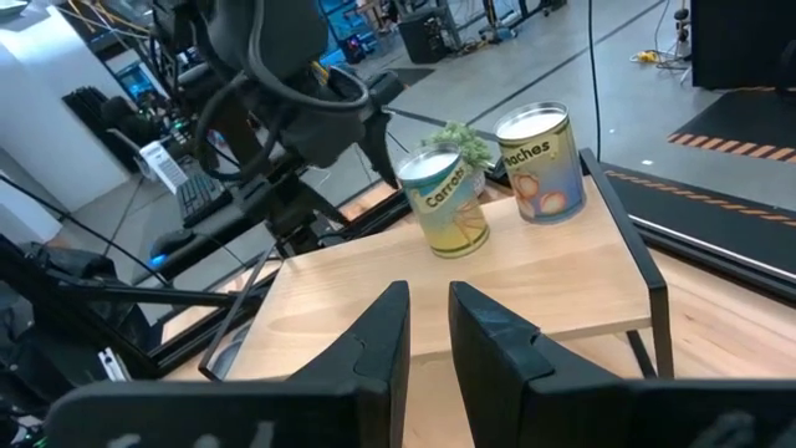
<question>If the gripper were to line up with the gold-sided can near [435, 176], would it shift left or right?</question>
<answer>Right</answer>
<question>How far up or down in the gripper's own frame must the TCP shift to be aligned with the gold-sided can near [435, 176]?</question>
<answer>Down: 31 millimeters</answer>
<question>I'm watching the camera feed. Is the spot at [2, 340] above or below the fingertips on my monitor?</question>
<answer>Below</answer>
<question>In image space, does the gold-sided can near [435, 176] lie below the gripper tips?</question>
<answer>No</answer>
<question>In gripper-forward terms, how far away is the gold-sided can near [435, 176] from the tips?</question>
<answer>265 millimeters</answer>
